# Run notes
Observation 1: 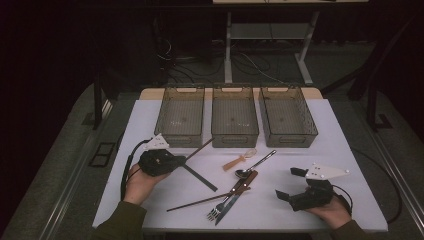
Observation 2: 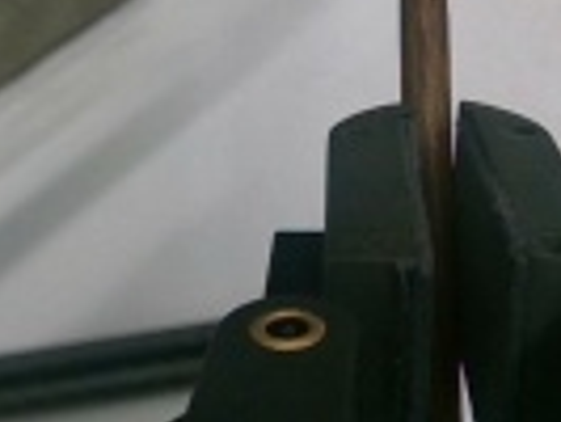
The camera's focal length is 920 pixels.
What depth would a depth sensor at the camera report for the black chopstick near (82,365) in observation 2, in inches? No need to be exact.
6
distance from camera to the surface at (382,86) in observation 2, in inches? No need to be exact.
8
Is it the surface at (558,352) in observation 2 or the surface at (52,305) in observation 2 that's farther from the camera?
surface at (52,305) in observation 2
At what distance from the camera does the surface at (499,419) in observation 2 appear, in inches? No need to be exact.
3
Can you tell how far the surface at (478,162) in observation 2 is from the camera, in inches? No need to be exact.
3
